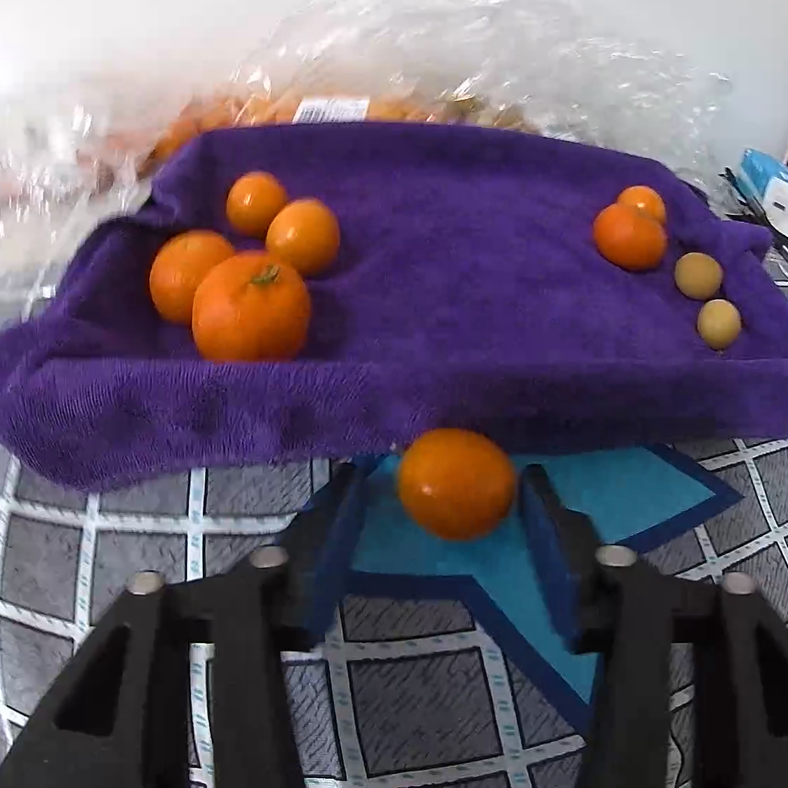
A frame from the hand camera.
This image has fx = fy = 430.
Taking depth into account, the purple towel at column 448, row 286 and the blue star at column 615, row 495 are 108 mm apart.
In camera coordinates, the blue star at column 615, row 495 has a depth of 131 mm.
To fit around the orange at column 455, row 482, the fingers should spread 31 mm.
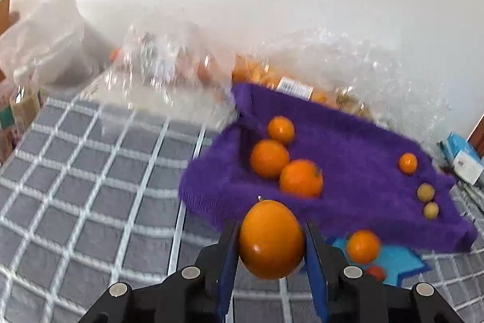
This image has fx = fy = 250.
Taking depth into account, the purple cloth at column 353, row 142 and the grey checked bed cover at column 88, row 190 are 355 mm apart.
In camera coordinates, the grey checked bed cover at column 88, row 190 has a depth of 167 mm.
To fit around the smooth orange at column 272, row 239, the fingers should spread 29 mm.
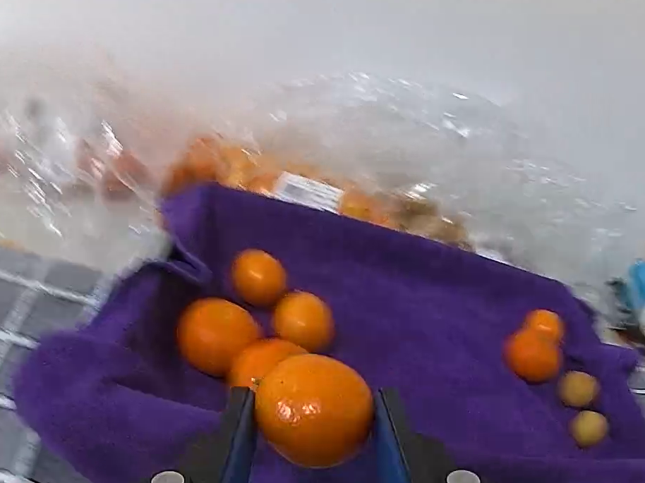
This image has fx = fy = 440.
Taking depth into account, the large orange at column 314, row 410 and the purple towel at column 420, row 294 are 243 mm apart.
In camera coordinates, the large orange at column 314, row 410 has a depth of 101 mm.
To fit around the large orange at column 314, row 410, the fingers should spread 30 mm.
